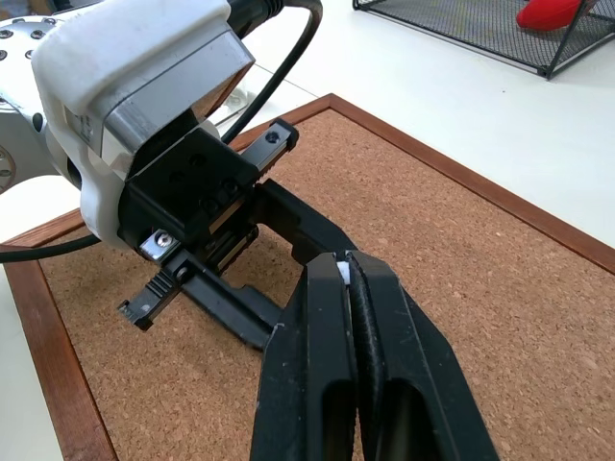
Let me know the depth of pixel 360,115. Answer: The depth is 33.0 centimeters.
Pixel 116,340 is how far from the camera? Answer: The camera is 19.7 centimeters from pixel 116,340.
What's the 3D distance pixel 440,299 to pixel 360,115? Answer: It comes to 18.7 centimeters.
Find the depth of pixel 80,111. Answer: 8.6 centimeters.
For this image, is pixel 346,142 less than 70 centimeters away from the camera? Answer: Yes
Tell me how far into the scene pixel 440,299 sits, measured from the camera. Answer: It's roughly 20.7 centimeters from the lens.
